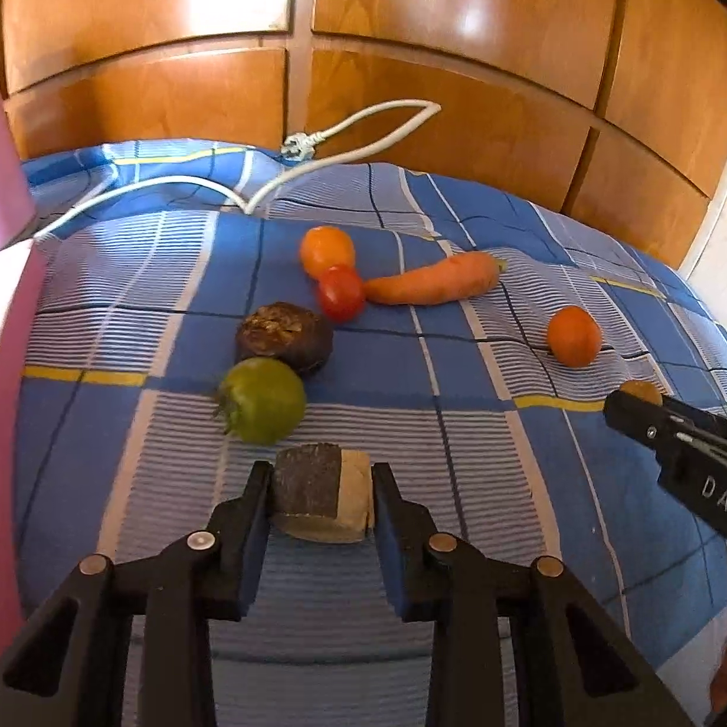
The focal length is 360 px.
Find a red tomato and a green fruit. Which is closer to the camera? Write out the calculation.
Red tomato: pixel (340, 294), depth ≈ 18.3 cm
Green fruit: pixel (262, 398), depth ≈ 12.5 cm
Compare the depths: 12.5 < 18.3
Closer: green fruit
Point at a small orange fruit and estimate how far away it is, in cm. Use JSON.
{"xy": [573, 337], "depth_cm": 17.6}
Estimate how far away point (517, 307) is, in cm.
22.2
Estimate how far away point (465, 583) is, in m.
0.06
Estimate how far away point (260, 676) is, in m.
0.08
